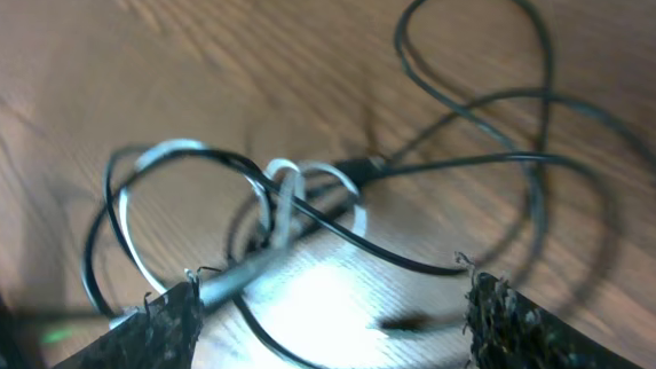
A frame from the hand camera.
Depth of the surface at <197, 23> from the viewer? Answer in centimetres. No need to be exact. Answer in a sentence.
The surface at <197, 23> is at a depth of 37 cm.

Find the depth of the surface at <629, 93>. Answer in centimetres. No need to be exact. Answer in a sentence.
The camera sees the surface at <629, 93> at a depth of 22 cm.

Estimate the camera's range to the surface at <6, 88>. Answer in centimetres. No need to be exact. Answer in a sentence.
The range from the camera to the surface at <6, 88> is 49 cm.

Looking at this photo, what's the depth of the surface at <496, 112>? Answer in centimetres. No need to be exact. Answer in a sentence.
The surface at <496, 112> sits 25 cm from the camera.

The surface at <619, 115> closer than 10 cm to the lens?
No.

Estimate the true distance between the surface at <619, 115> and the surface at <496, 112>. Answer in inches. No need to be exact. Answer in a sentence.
The distance from the surface at <619, 115> to the surface at <496, 112> is 3 in.

